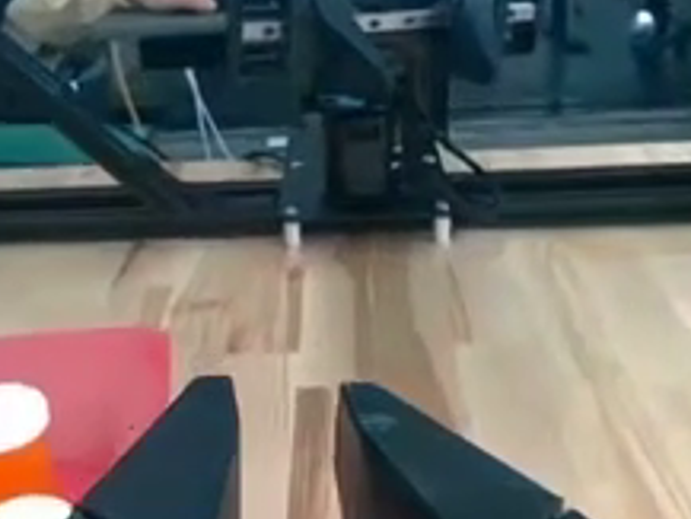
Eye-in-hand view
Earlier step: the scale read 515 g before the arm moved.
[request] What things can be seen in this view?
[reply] A wooden tabletop, two dark gripper jaws, a black metal frame with equipment on it, some cables, and a red item with white and orange shapes on it.
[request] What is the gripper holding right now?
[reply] Nothing.
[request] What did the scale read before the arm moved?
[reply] 515 g
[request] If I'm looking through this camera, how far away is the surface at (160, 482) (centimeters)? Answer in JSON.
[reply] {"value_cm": 7.8}
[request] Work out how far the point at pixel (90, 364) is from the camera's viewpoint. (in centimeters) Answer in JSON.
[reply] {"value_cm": 48.7}
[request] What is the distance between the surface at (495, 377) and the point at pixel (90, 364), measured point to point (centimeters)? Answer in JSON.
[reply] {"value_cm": 21.9}
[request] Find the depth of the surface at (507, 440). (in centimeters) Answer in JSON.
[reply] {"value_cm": 51.6}
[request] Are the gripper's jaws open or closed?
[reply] The gripper's jaws are open, with a gap between them.
